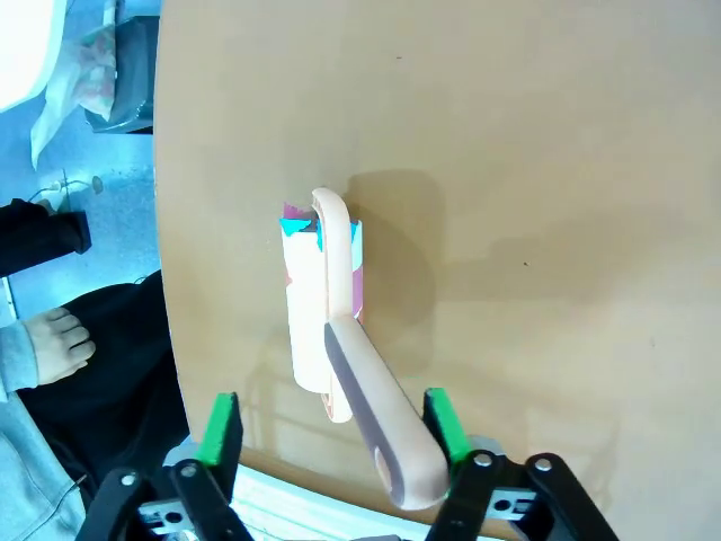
What's the z-distance of the table at column 541, row 169 from the camera?
(A) 13 cm (B) 21 cm

(B) 21 cm

Which is at less depth: pixel column 470, row 476 or pixel column 612, row 121?
(A) pixel column 612, row 121 (B) pixel column 470, row 476

(B) pixel column 470, row 476

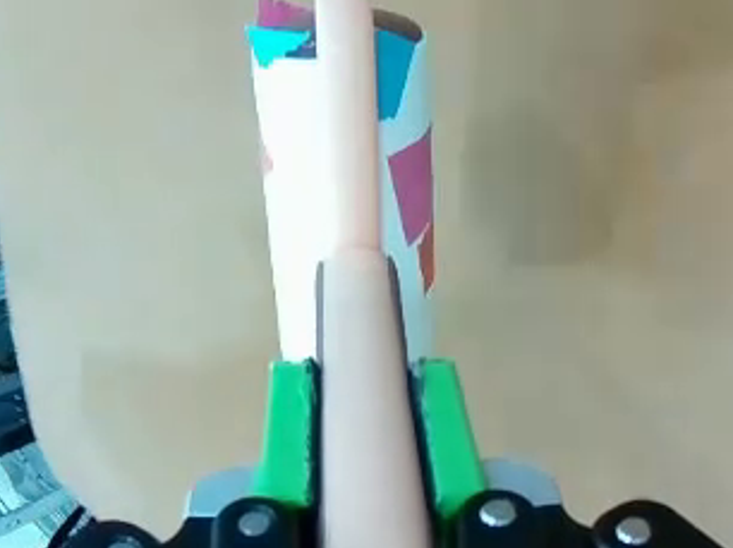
What's the z-distance of pixel column 202, row 262 from the camera?
(A) 44 cm (B) 12 cm (C) 23 cm (D) 83 cm

(A) 44 cm

Which is at less depth: pixel column 22, row 451 or pixel column 197, row 183?
(A) pixel column 197, row 183 (B) pixel column 22, row 451

(A) pixel column 197, row 183

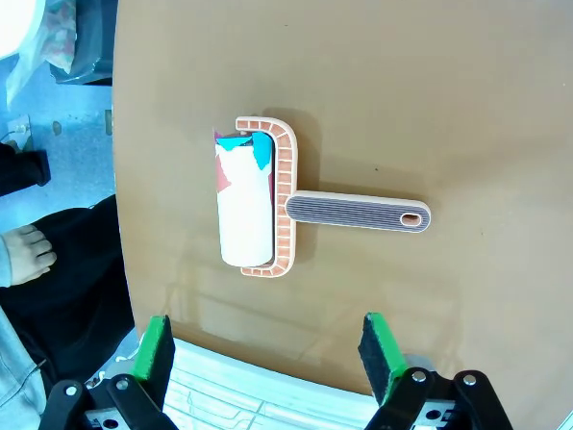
What's the z-distance of pixel column 331, row 232 from the camera?
(A) 61 cm (B) 31 cm

(B) 31 cm

Which is at less depth: pixel column 518, row 83 or pixel column 485, row 189?
(A) pixel column 518, row 83 (B) pixel column 485, row 189

(A) pixel column 518, row 83

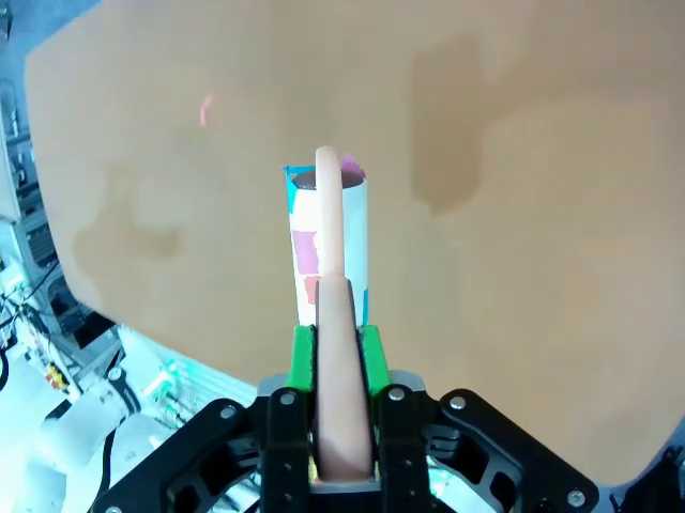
What's the z-distance of the table at column 514, row 214 from the camera?
(A) 18 cm (B) 30 cm

(B) 30 cm

Which is at less depth: pixel column 556, row 435 or pixel column 168, row 134?
(A) pixel column 556, row 435 (B) pixel column 168, row 134

(A) pixel column 556, row 435

